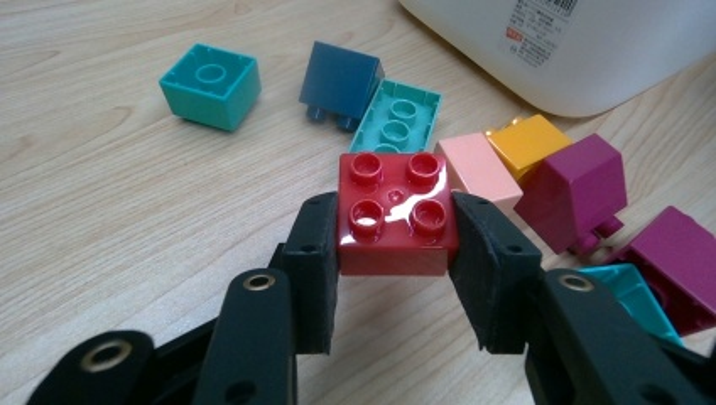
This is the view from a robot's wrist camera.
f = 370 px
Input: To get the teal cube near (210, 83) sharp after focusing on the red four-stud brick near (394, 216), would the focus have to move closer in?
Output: no
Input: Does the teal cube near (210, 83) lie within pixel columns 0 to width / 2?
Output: yes
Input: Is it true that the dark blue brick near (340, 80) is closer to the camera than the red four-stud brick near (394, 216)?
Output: no
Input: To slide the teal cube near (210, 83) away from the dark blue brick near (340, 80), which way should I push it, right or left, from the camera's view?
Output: left
